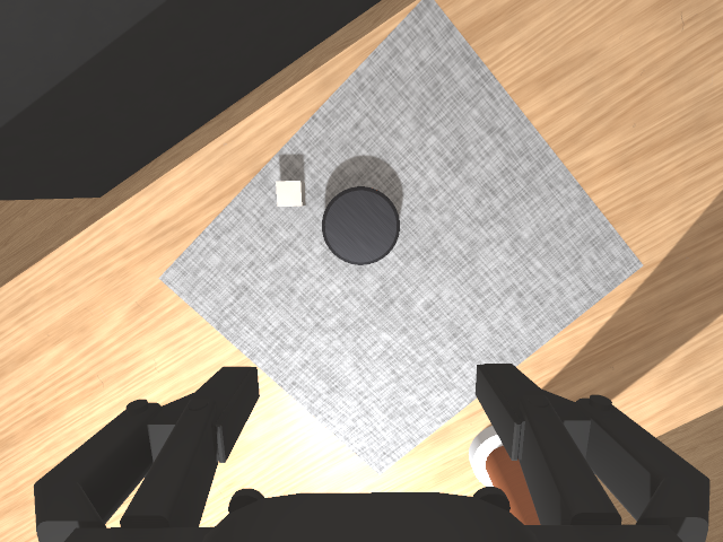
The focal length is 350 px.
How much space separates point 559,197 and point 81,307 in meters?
0.589

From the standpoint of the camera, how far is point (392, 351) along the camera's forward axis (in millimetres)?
444

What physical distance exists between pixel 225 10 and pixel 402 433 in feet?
2.969

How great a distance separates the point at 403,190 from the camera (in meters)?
0.399

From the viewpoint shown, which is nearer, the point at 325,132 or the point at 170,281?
the point at 325,132

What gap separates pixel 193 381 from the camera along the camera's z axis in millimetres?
454

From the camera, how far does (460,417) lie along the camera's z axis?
0.466m

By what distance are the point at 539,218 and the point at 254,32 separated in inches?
34.47

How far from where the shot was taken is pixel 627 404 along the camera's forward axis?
462 mm

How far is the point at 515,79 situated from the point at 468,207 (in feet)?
0.462

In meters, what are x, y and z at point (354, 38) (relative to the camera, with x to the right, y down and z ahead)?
(-0.024, -0.772, 1.159)

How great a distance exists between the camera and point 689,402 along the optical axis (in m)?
0.462

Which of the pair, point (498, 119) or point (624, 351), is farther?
point (624, 351)

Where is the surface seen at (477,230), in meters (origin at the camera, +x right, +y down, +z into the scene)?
(0.136, -0.047, 0.409)

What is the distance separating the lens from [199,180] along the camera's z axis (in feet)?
1.301

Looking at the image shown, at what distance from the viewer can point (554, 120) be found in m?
0.383

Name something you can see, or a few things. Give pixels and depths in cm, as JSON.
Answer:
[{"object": "can", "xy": [360, 225], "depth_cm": 37.3}, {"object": "block", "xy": [290, 193], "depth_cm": 37.3}]
